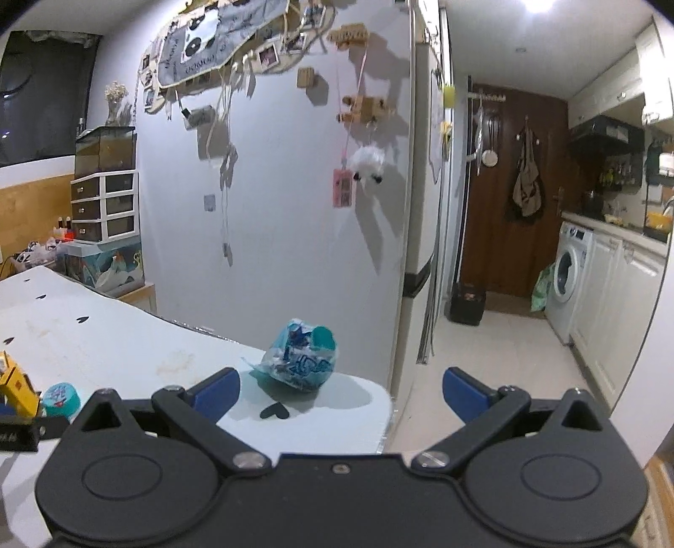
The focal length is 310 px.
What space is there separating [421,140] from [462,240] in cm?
205.0

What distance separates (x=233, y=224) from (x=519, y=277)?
2583mm

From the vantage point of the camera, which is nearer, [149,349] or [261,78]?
[149,349]

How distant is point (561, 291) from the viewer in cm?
202.7

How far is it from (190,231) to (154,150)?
408mm

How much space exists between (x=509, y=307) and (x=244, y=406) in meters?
2.693

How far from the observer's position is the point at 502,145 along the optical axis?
231.5 cm

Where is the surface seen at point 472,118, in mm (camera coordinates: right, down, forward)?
(1061, -1450, 2168)

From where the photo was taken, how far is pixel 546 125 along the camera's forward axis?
210.0 centimetres

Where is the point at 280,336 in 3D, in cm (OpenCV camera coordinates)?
(-6.3, 4.3, 30.3)

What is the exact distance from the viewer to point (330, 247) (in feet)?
2.908

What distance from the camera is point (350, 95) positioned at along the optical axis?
72.2 cm

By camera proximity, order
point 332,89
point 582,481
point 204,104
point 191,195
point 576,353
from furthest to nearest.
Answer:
point 576,353 > point 191,195 > point 204,104 > point 332,89 > point 582,481

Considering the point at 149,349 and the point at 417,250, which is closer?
the point at 149,349

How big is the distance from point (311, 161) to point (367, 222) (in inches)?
9.24

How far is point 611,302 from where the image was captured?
1.272 meters

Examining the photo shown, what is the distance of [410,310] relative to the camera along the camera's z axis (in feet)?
2.984

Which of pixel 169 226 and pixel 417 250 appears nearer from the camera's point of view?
pixel 417 250

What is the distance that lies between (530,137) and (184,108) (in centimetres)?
270.4

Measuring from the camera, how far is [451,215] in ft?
7.901

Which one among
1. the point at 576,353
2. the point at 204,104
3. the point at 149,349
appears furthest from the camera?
the point at 576,353

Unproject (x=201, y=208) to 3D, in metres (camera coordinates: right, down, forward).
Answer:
(-0.518, -0.303, 1.019)

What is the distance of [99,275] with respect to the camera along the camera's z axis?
1016 millimetres
